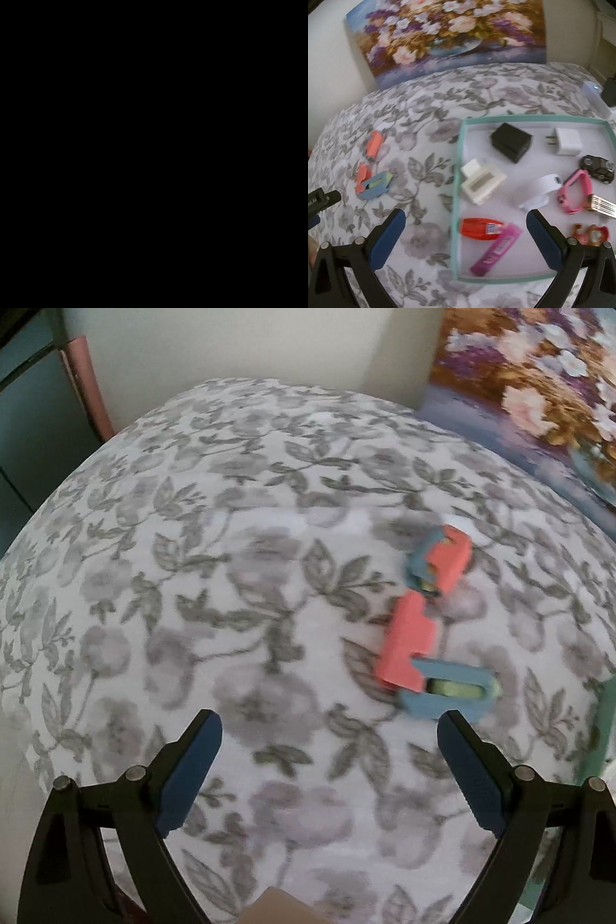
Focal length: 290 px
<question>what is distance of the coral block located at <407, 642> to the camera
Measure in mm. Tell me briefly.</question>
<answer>The camera is 181 mm from the coral block located at <407, 642>.</answer>
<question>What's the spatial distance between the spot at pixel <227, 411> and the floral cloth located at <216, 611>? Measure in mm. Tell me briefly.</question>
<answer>376 mm or so.</answer>
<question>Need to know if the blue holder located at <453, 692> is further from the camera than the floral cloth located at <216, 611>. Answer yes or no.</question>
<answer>No.</answer>
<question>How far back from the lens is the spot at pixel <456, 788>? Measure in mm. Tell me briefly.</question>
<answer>Roughly 155 mm from the viewpoint.</answer>
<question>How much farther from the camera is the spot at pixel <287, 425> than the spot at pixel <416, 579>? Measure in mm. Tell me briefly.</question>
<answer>116 mm more distance.</answer>
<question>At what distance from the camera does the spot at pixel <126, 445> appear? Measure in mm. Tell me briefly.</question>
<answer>373 mm.</answer>
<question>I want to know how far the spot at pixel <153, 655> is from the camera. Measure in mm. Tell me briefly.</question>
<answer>Estimated at 206 mm.</answer>
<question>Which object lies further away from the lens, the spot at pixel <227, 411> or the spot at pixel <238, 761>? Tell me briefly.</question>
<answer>The spot at pixel <227, 411> is the farther one.</answer>
